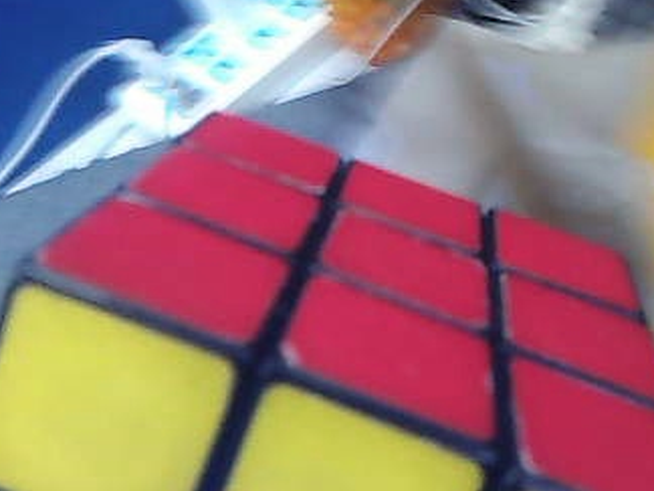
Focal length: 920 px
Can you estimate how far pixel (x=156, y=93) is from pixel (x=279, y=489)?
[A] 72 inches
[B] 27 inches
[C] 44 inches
[B] 27 inches
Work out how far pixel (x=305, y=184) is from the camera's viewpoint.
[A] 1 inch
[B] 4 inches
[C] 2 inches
[B] 4 inches
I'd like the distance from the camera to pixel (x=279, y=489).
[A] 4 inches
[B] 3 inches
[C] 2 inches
[B] 3 inches
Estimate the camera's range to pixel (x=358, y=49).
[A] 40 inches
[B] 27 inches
[B] 27 inches
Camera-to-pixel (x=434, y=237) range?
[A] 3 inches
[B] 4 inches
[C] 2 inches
[B] 4 inches
